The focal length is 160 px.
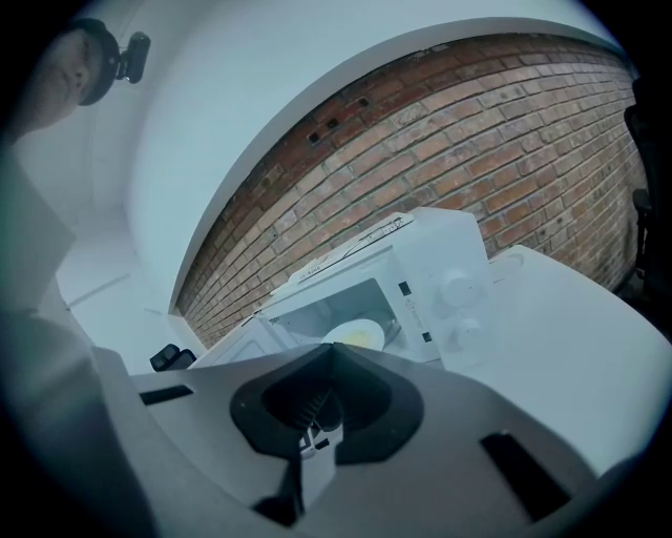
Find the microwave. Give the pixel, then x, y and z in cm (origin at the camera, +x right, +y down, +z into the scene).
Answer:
[445,247], at (12.1, -2.4, 15.2)

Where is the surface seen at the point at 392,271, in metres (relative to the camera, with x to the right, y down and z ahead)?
(0.078, 0.003, 0.209)

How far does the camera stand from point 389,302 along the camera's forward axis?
229 millimetres

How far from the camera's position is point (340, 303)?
573 millimetres

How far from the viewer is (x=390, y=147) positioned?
0.384 m

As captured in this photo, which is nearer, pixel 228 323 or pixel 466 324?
pixel 466 324

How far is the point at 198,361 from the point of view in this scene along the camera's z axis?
21.4cm

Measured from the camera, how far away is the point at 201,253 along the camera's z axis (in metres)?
0.854

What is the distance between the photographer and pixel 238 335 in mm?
295

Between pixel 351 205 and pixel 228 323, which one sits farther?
pixel 228 323

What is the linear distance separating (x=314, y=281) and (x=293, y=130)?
0.538 metres

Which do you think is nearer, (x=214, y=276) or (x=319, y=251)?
(x=319, y=251)

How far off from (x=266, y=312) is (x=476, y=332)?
39.5 cm

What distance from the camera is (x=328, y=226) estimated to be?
53.2 centimetres

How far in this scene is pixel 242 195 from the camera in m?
0.595

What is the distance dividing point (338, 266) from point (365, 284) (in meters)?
0.284

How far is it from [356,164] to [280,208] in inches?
12.36

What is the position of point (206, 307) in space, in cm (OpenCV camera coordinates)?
(-107.9, 31.8, 110.0)
